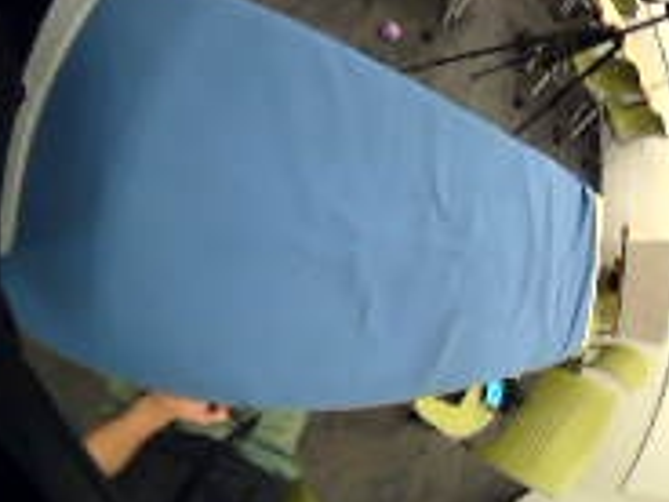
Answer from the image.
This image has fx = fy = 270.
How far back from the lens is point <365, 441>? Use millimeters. approximately 1368 millimeters
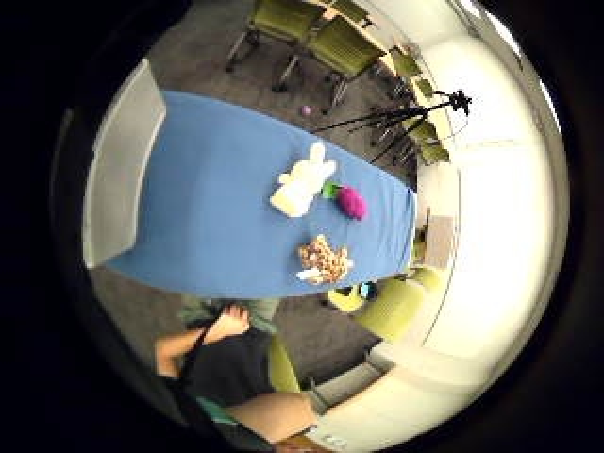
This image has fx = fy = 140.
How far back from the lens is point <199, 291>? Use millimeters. approximately 247 millimeters
